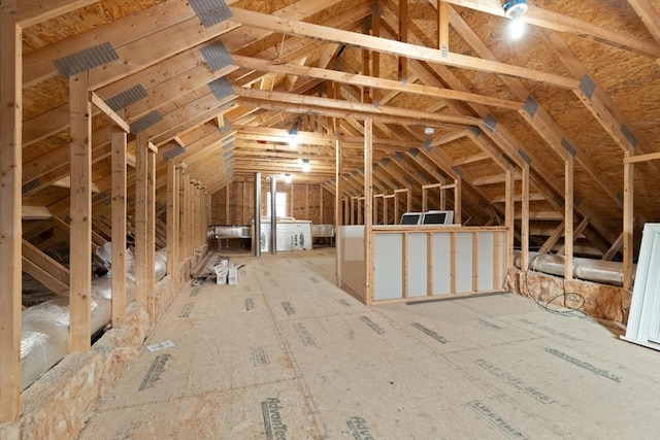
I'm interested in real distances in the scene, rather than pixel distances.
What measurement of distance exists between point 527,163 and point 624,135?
1169 mm

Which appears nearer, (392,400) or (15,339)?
(15,339)

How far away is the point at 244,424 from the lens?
1.51 metres

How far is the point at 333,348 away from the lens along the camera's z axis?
2400 mm

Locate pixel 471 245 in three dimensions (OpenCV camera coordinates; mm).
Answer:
(2009, 365, 4230)

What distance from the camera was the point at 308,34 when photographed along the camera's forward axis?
6.77 feet

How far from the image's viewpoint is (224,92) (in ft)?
9.58

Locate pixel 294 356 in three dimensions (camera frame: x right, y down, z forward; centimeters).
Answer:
(-27, 103, 227)

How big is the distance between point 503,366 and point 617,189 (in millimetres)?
3074

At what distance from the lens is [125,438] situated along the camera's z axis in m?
1.41

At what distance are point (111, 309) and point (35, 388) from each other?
873 mm

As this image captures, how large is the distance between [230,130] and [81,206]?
2552 mm

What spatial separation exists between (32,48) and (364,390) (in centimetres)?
252

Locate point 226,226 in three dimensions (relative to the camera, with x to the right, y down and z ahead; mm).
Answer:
(-3208, 192, 9242)

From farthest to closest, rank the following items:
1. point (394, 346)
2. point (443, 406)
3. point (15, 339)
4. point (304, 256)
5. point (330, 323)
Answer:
point (304, 256), point (330, 323), point (394, 346), point (443, 406), point (15, 339)

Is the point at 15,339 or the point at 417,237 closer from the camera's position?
the point at 15,339

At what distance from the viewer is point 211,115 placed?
316 centimetres

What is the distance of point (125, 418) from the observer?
60.9 inches

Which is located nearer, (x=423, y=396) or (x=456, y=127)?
(x=423, y=396)

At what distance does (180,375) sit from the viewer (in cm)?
198

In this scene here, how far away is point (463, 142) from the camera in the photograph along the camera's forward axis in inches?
182

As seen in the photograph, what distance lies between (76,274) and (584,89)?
418 cm

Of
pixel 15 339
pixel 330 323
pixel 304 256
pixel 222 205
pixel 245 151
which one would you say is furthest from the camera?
pixel 222 205
